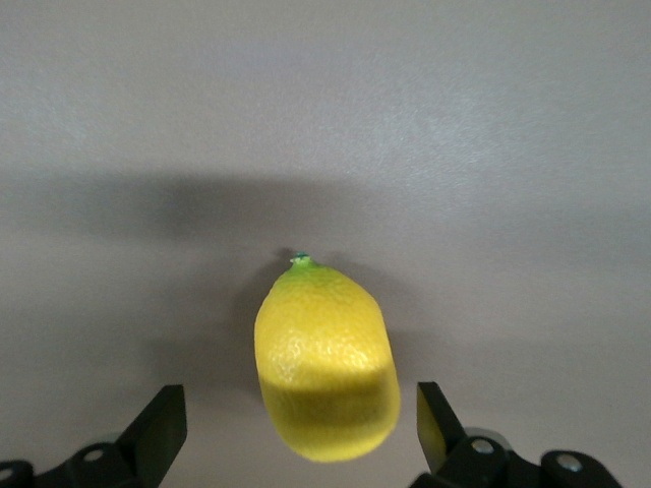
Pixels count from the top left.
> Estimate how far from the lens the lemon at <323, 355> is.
14.1 cm.
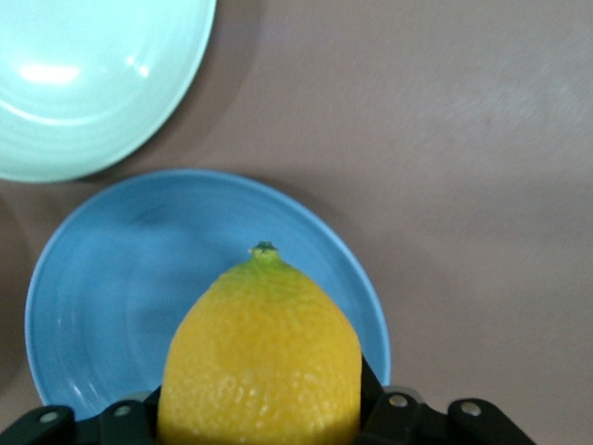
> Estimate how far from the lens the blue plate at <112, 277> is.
21.5 cm.
